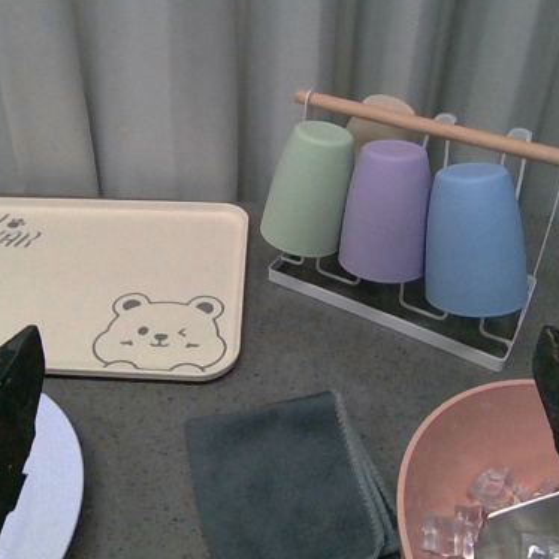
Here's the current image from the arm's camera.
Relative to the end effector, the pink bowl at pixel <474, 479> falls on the right.
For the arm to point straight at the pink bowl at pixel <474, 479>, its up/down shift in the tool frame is 10.3 in down.
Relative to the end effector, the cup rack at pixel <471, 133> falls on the right.
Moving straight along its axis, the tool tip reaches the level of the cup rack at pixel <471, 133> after 15.1 in.
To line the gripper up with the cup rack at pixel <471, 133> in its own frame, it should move 7.6 in right and 4.9 in down.
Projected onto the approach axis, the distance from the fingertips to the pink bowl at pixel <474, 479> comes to 6.2 in.
